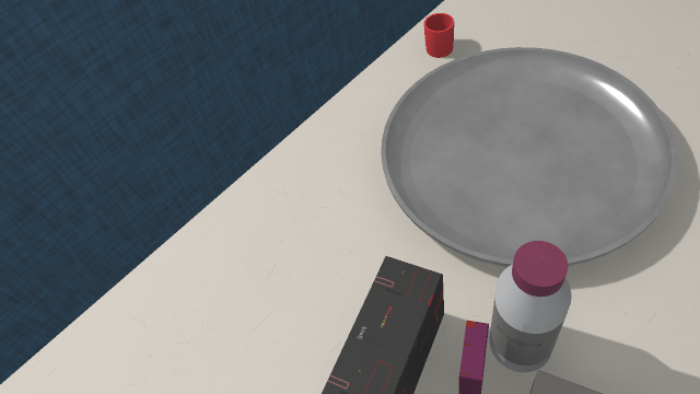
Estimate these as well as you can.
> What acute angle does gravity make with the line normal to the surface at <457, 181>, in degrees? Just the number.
0
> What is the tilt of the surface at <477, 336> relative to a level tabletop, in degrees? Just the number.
0
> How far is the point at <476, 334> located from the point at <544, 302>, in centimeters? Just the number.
5.3
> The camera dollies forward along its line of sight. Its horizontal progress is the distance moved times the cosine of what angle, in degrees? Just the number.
53
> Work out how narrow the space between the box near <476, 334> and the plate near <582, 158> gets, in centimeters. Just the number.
6.8
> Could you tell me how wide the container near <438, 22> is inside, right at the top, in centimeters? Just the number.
2.7
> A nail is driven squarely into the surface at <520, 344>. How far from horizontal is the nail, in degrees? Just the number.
0
